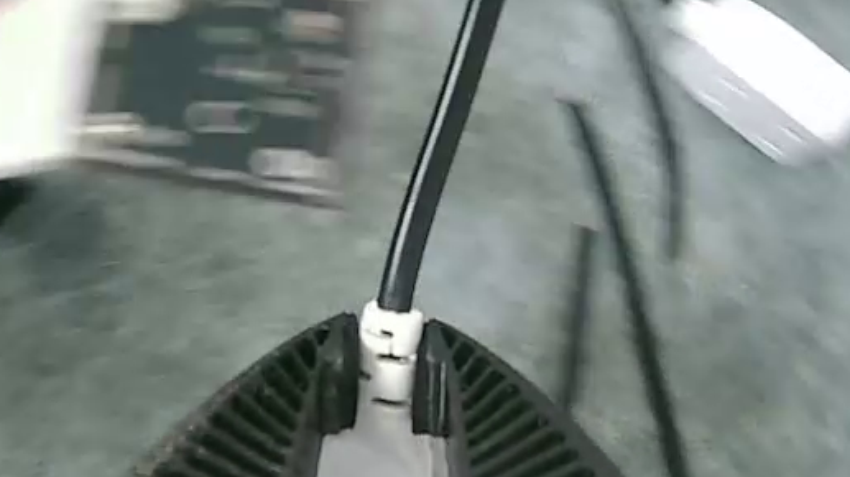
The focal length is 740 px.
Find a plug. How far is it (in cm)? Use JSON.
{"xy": [739, 58], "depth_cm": 20.8}
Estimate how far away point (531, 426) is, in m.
0.102
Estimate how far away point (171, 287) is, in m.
0.209
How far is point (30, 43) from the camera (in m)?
0.106
